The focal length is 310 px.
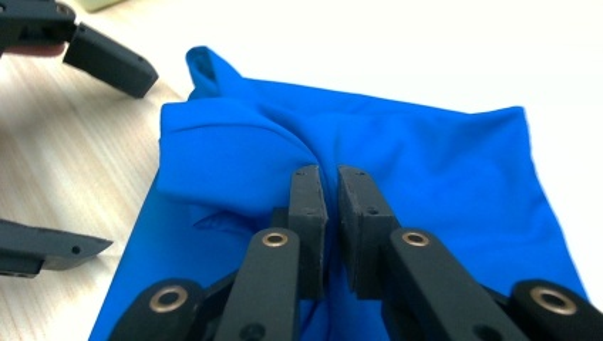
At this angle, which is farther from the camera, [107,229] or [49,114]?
[49,114]

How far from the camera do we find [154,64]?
19.6 centimetres

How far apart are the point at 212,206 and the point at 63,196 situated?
9.5cm

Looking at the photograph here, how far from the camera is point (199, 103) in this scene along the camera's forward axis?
0.383 feet

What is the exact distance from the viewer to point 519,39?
0.219 m

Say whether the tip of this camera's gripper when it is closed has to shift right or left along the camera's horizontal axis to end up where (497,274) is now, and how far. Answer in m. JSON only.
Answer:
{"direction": "right", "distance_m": 0.060}

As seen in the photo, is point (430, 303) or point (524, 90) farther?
point (524, 90)

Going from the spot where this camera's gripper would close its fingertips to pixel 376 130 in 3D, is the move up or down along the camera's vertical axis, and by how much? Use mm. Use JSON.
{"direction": "up", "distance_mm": 28}

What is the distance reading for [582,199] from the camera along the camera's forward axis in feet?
0.500

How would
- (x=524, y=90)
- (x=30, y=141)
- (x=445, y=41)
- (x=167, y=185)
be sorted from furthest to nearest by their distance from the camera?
(x=445, y=41) → (x=524, y=90) → (x=30, y=141) → (x=167, y=185)

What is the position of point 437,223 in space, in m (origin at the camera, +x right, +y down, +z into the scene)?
(0.056, 0.022, 0.126)

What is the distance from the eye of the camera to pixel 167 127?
10.7cm

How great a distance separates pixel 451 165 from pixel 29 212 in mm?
201

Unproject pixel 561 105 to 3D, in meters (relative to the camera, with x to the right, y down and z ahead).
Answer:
(0.158, -0.039, 0.186)

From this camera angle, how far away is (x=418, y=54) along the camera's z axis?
20.7 centimetres

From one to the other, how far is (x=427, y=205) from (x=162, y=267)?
107 millimetres

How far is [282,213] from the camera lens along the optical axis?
9.0 centimetres

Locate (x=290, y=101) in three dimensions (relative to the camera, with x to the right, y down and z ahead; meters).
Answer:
(-0.006, -0.039, 0.178)

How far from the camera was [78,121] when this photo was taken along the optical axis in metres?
0.171

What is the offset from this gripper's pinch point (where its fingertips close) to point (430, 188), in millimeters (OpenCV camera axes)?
(50, 2, 28)

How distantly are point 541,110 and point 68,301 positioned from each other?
26.0 centimetres

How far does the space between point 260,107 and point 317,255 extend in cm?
9.2

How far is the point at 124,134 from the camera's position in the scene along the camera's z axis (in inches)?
6.56

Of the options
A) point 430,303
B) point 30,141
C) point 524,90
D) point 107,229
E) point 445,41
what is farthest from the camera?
point 445,41

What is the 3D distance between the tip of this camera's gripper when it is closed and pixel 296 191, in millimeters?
24

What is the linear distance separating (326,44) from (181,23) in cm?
10.4

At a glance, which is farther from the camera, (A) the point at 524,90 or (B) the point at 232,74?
(A) the point at 524,90
